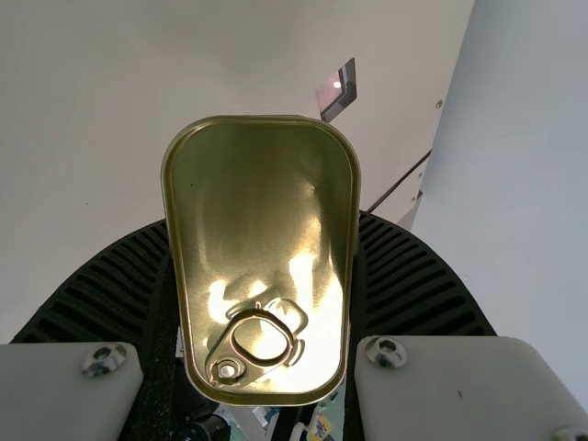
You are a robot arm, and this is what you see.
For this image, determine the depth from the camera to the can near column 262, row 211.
That's 4 in.
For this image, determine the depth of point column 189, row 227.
That's 4 in.
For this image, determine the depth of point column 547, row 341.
That's 39 in.
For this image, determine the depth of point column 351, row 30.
That's 12 in.
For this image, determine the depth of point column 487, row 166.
That's 28 in.
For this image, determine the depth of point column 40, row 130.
That's 8 in.
